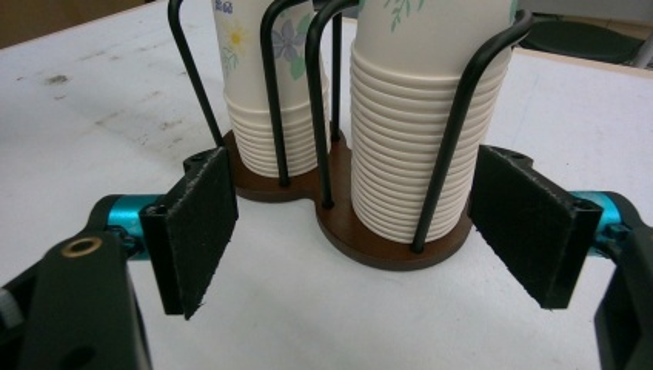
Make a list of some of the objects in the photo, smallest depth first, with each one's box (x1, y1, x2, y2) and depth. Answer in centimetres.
1. stack of paper cups: [351, 0, 514, 244]; 13.1 cm
2. stack of paper cups: [211, 0, 317, 177]; 18.1 cm
3. wooden cup holder: [168, 0, 533, 271]; 21.1 cm
4. dark green stool: [521, 22, 644, 63]; 94.4 cm

